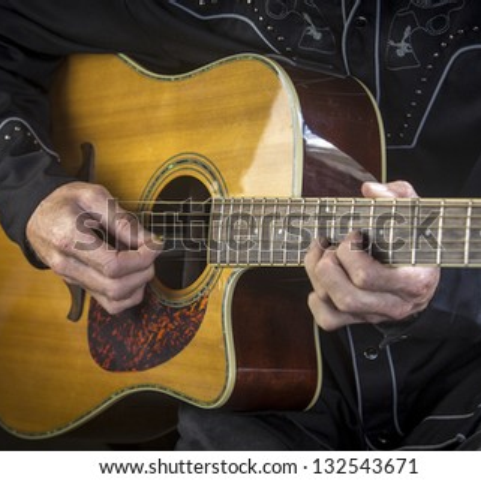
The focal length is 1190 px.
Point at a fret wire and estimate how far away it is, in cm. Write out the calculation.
Position in the image: (391, 230)
Opposite edges: (388, 262), (394, 198)
Size in pixels = √((394 − 388)² + (262 − 198)²) = 64 px
Real size ≈ 5.1 cm
Depth = focal length × real size / size in pixels = 1190 × 5.1 / 64 = 94.8 cm
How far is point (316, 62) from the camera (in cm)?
109.5
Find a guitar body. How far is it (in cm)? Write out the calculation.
Position in the image: (186, 292)
Opposite edges: (18, 433), (312, 74)
Size in pixels = √((312 − 18)² + (433 − 74)²) = 464 px
Real size ≈ 42.3 cm
Depth = focal length × real size / size in pixels = 1190 × 42.3 / 464 = 108.5 cm
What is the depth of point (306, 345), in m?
1.065
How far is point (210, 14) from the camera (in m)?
1.142
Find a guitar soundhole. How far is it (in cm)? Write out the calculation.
Position in the image: (182, 231)
Opposite edges: (177, 289), (185, 177)
Size in pixels = √((185 − 177)² + (289 − 177)²) = 112 px
Real size ≈ 10.2 cm
Depth = focal length × real size / size in pixels = 1190 × 10.2 / 112 = 108.4 cm
